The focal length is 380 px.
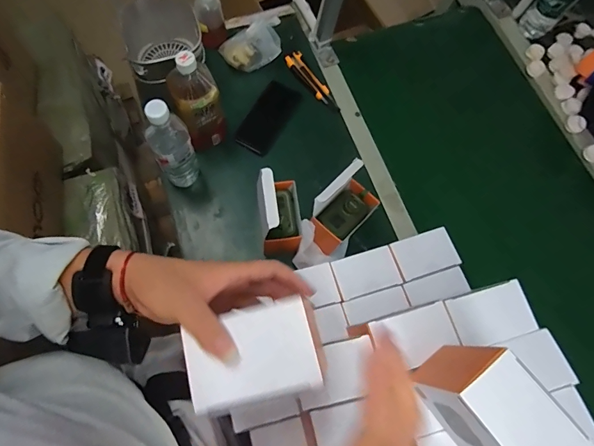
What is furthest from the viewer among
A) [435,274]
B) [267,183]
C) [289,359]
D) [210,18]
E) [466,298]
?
[210,18]

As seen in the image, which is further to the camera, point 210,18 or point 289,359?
point 210,18

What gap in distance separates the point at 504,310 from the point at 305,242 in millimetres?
292

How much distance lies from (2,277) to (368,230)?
599 millimetres

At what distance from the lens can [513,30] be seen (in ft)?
3.09

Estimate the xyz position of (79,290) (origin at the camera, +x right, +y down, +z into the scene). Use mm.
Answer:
(-184, 57, 301)

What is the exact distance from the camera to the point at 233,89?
2.699 feet

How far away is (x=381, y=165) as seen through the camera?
0.79 metres

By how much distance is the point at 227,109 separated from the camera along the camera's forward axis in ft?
2.64

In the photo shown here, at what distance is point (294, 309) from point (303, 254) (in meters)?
0.36

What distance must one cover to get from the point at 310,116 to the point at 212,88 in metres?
0.25

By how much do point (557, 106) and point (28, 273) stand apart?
1035mm

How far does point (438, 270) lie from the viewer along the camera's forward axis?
612 mm

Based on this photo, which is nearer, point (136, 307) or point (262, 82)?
point (136, 307)

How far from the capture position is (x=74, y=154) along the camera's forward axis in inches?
33.56

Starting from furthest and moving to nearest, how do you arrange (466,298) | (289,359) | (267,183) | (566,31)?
(566,31), (267,183), (466,298), (289,359)

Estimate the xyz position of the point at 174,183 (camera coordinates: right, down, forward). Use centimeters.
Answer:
(-23.2, -7.4, 68.2)

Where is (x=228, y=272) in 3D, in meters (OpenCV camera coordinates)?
(-0.061, 0.042, 0.324)

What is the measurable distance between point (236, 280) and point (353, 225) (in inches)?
13.58

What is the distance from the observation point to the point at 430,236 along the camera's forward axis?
2.064 feet

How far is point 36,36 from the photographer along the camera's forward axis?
1.01 m

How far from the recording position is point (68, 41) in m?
1.08

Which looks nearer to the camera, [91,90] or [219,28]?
[219,28]
